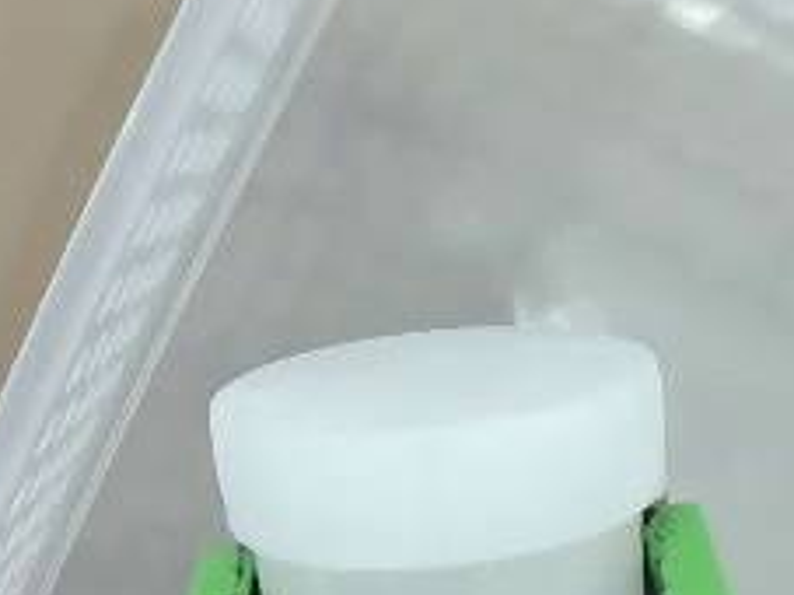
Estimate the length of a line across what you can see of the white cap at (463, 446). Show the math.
True span ≈ 4.7 cm
Edges: (219, 471), (664, 426)
Apparent span = √((664 - 219)² + (471 - 426)²) = 447 px
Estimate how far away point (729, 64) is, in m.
0.245
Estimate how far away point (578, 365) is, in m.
0.134
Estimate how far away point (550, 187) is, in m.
0.247
